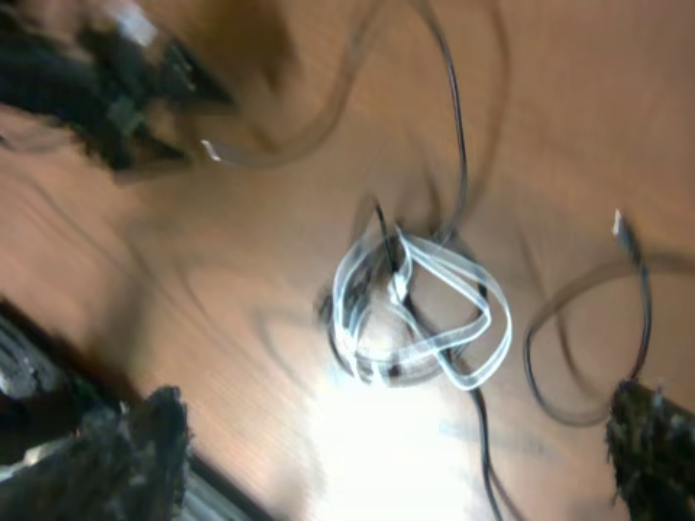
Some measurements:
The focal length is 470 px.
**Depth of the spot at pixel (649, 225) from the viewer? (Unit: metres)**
0.344 m

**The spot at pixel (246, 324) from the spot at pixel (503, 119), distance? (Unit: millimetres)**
314 mm

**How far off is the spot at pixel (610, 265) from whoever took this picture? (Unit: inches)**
13.9 in

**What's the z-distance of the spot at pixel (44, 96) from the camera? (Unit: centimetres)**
36.4 cm

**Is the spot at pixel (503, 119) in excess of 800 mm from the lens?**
no

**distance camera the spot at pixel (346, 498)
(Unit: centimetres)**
43.7 cm

